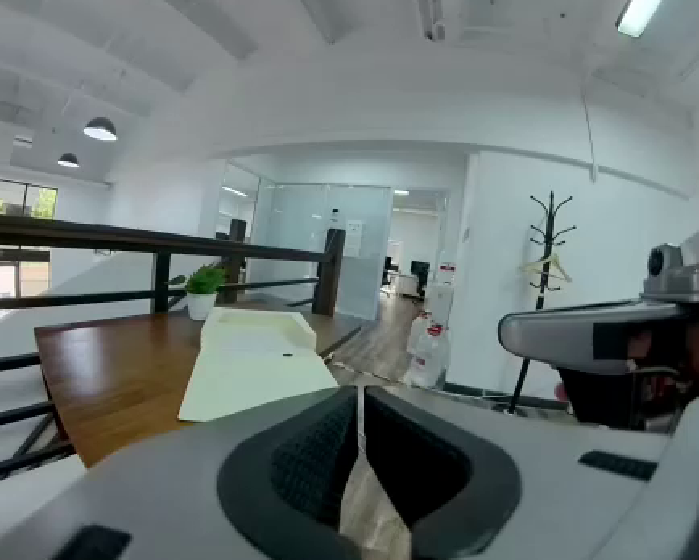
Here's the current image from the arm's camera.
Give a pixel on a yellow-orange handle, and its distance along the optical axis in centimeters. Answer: not in the image
Where in the image do you see a coat stand, and how far from the camera (in centimeters)? Answer: 550,250, 143 cm
Estimate depth: pixel 329,74. Measure in centimeters. A rough figure will do. Answer: 221
